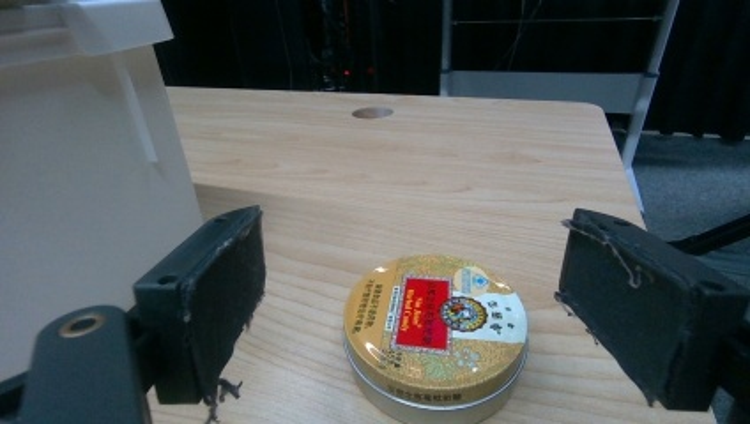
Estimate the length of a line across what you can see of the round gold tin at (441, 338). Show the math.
Physical size ≈ 6.5 cm
Edge pixels: (345, 338), (526, 338)
Size in the image = 526 − 345 = 181 px
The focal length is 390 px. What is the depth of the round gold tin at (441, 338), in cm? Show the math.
Depth = focal length × physical size ÷ size in the image = 390 × 6.5 ÷ 181 = 14.0 cm
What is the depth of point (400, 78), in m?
1.894
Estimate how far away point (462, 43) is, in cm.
167.3
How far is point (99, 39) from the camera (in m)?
0.147
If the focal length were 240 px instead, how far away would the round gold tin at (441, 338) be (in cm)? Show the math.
Depth = focal length × physical size ÷ size in the image = 240 × 6.5 ÷ 181 = 8.6 cm
